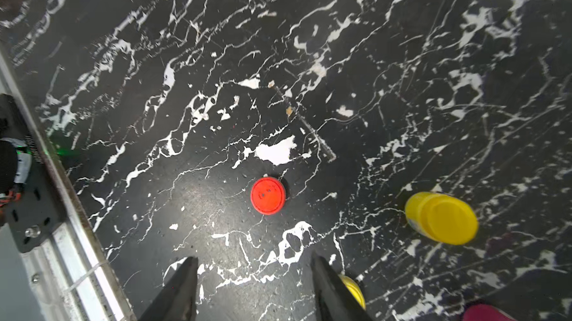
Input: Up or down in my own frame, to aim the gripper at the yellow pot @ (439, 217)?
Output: To aim directly at the yellow pot @ (439, 217), the end effector must shift, in its own frame, down.
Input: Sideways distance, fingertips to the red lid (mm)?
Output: I'd say 10 mm right.
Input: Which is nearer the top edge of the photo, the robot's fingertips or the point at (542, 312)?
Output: The robot's fingertips are nearer the top of the photo than the point at (542, 312).
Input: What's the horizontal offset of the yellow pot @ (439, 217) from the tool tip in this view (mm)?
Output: Something like 131 mm right.
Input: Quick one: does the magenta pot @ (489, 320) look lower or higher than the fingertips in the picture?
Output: In the picture, the magenta pot @ (489, 320) appears lower than the fingertips.
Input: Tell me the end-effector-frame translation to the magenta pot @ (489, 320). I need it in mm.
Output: Go 168 mm right, 86 mm down and 25 mm forward.
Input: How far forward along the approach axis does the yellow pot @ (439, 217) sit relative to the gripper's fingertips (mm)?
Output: 55 mm or so.
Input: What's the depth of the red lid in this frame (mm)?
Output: Roughly 203 mm from the viewpoint.
